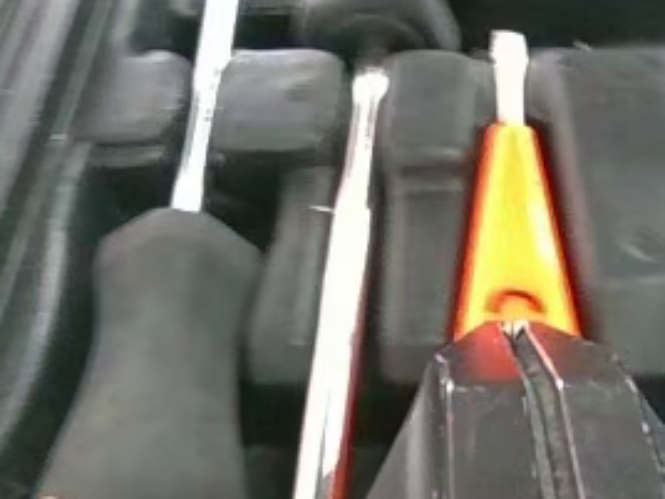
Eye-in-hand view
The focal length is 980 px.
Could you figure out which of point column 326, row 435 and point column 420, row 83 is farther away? point column 420, row 83
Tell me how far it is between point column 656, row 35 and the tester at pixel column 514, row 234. 6.0 centimetres
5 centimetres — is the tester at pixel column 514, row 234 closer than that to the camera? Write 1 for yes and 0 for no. 0
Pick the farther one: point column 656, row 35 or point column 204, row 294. point column 656, row 35
